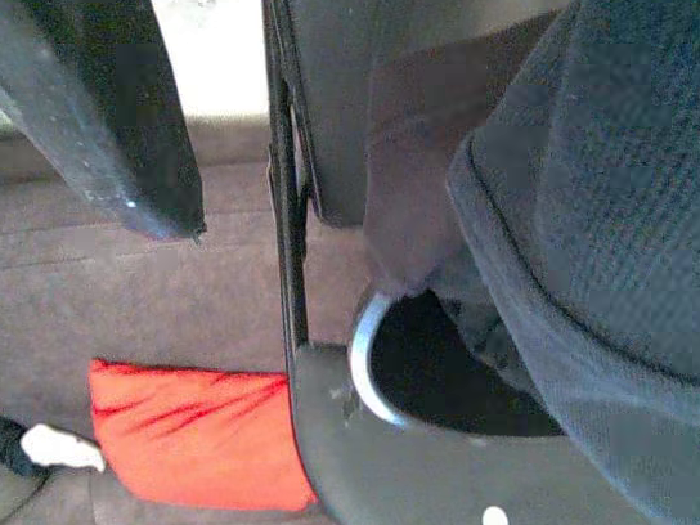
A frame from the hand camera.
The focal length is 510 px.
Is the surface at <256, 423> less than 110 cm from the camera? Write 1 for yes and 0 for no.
1
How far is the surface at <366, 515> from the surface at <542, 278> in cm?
36.9 cm
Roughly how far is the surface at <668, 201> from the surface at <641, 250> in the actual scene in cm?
0.7 cm
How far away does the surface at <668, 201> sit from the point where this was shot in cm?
6.2 cm
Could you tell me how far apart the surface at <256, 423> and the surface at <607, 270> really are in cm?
71.2 cm
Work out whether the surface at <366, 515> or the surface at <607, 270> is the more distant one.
The surface at <366, 515>
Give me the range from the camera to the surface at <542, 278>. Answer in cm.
8.2 cm
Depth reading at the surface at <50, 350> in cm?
69.9 cm
